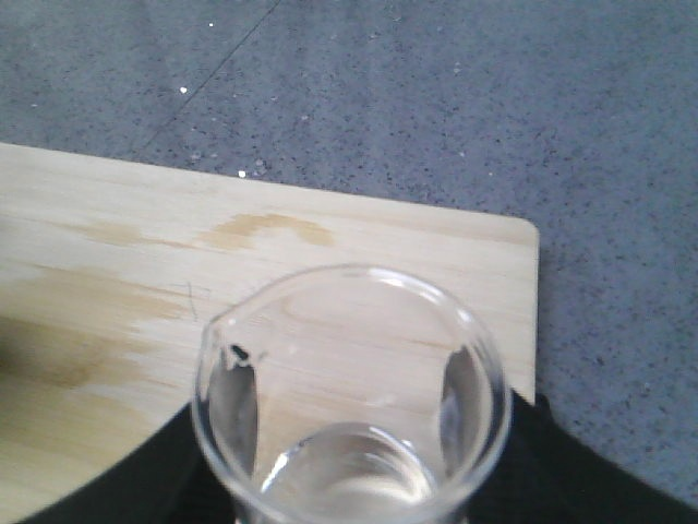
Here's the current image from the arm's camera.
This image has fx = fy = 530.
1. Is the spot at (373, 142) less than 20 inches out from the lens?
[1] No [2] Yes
2
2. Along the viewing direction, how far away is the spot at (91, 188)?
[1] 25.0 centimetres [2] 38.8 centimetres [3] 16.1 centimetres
1
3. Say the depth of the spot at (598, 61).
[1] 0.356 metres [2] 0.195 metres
1
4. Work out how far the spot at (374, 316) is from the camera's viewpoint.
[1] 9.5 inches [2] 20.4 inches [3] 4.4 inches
3
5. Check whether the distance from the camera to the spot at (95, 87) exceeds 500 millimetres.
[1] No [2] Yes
1
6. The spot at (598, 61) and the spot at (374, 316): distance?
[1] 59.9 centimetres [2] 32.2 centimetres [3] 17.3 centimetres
2
